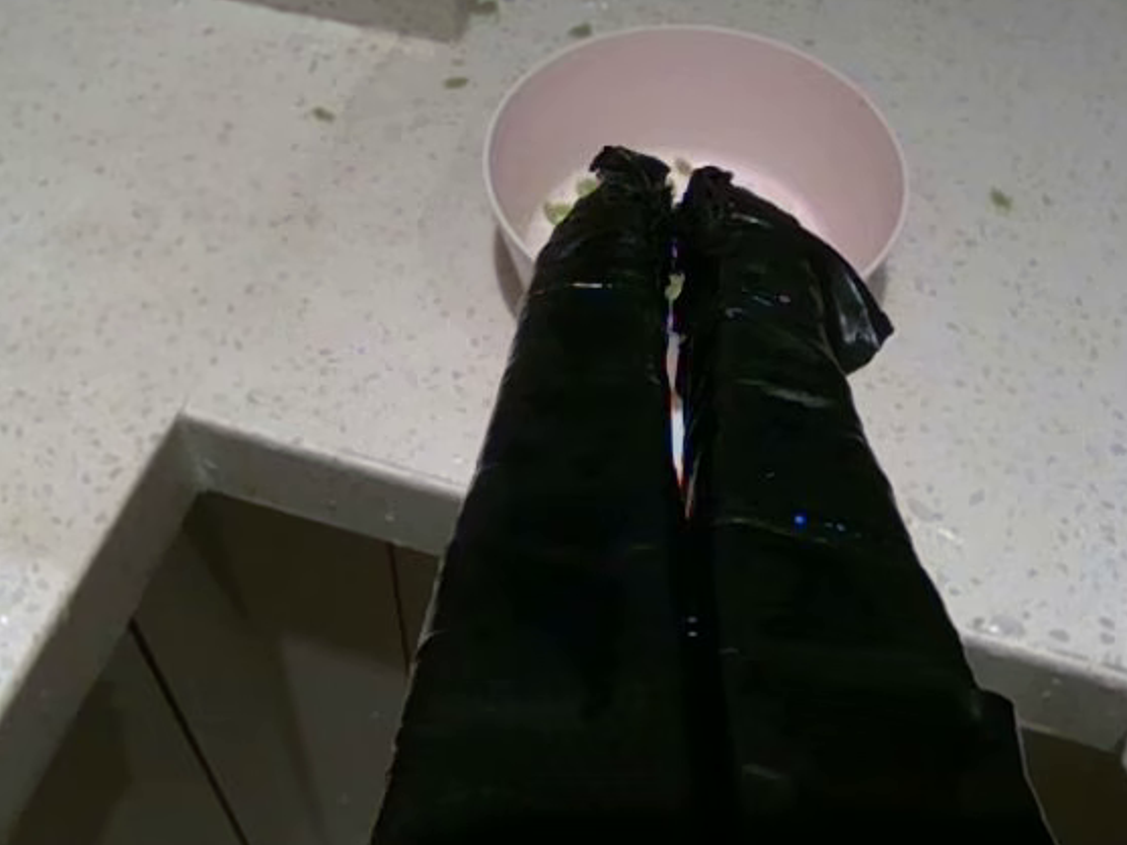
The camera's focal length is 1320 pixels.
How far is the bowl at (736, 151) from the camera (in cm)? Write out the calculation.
True size ≈ 12.3 cm
Edge pixels: (481, 155), (898, 150)
Apparent size = √((898 − 481)² + (155 − 150)²) = 417 px
Depth = focal length × true size / apparent size = 1320 × 12.3 / 417 = 38.9 cm
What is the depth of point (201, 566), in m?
0.419
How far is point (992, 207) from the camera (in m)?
0.430
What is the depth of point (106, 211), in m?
0.414
